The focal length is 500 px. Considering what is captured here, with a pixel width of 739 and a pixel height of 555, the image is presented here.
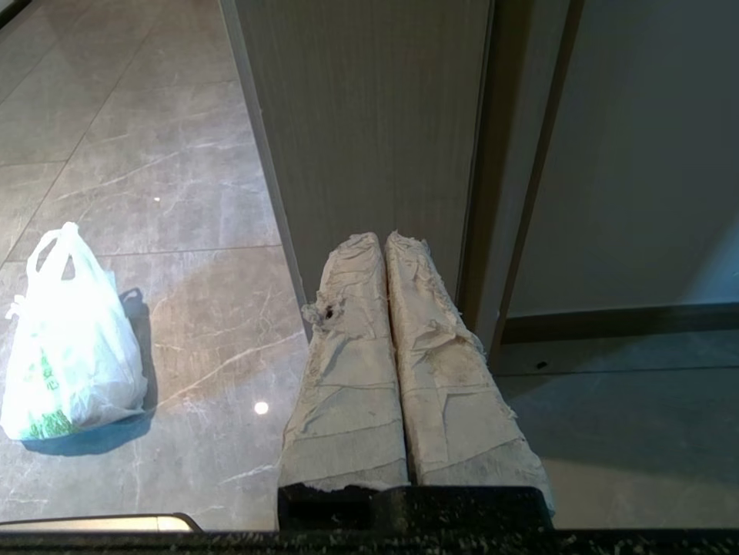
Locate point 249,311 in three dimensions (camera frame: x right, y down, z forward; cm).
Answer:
(-25.1, 7.0, 101.7)

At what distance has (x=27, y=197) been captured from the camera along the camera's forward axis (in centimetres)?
129.9

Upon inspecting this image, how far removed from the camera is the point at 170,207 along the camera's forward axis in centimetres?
124.5

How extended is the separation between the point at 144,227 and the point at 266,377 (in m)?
0.561

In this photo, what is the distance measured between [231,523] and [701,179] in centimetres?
84.1

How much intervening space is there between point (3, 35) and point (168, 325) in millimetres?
1975

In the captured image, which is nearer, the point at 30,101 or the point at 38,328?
the point at 38,328

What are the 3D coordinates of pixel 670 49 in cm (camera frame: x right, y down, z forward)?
(32.3, -24.5, 55.2)

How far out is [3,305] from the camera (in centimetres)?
105.2

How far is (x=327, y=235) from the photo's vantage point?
20.08 inches

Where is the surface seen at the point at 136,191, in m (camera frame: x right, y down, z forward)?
(-0.628, -0.231, 1.292)

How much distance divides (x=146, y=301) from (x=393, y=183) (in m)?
0.789

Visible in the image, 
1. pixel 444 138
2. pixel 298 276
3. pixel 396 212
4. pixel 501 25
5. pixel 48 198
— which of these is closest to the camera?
pixel 501 25

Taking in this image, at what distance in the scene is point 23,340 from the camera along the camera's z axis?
78.7cm

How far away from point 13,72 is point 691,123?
87.05 inches

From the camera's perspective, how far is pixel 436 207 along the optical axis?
49.3 cm

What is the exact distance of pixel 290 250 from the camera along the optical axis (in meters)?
0.531

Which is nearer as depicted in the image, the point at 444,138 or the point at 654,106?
the point at 444,138

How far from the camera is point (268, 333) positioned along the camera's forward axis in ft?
3.212

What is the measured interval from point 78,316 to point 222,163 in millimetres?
687

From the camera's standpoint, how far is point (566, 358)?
920mm

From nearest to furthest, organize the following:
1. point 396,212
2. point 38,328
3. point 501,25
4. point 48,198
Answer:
point 501,25 → point 396,212 → point 38,328 → point 48,198

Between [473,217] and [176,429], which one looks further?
[176,429]
